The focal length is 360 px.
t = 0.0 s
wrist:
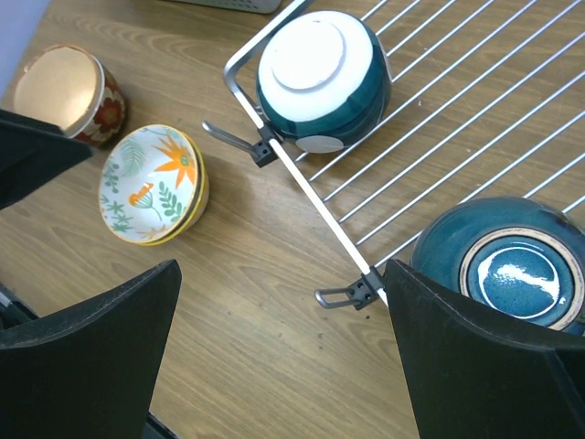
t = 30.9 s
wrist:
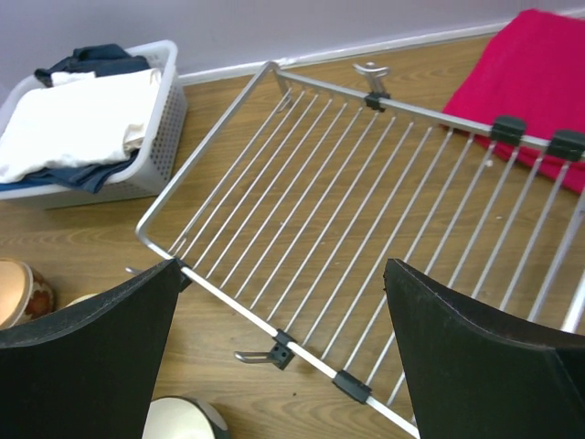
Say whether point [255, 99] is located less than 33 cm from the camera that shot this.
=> no
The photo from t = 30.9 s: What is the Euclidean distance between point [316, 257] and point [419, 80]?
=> 30.4 cm
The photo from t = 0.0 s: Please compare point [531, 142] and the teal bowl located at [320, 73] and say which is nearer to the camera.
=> the teal bowl located at [320, 73]
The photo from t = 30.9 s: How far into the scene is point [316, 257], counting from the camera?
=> 44.2 cm
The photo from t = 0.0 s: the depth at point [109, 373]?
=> 9.5 cm
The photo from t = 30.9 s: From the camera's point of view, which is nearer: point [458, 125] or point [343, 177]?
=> point [458, 125]
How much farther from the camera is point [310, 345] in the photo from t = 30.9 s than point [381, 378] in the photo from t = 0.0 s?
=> 8.7 cm
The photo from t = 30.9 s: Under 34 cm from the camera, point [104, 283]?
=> no
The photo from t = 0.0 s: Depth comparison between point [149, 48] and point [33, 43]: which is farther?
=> point [33, 43]
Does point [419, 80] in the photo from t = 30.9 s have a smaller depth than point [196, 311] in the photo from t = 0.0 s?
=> no
